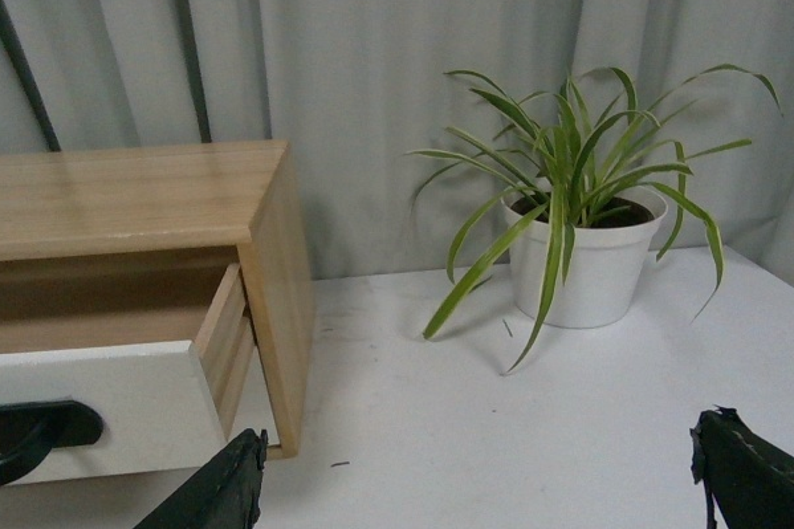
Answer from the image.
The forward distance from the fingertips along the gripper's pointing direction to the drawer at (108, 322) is 26.4 centimetres.
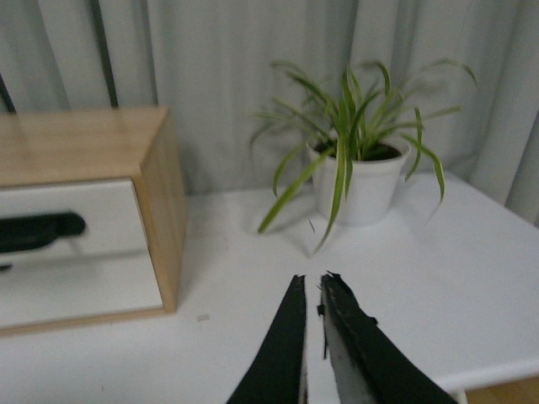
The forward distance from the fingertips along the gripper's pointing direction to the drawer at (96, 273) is 21.3 centimetres.
